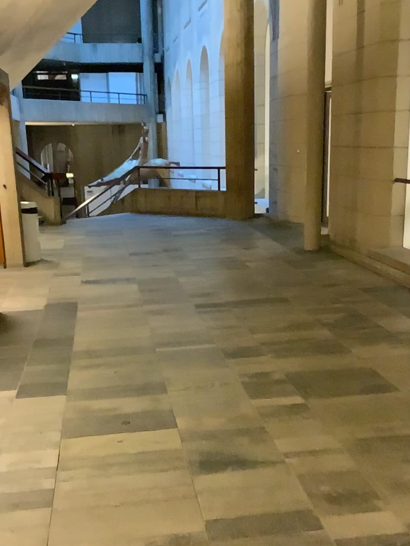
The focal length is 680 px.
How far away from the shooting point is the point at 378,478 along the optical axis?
117 inches

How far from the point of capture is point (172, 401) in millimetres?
3913

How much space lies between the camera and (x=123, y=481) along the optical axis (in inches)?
117

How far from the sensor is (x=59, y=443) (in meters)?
3.39

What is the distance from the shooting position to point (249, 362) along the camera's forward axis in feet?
14.9

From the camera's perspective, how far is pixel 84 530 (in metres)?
2.61

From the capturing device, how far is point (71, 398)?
399 cm

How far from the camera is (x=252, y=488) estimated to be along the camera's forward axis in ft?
9.54

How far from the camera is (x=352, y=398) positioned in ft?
12.8
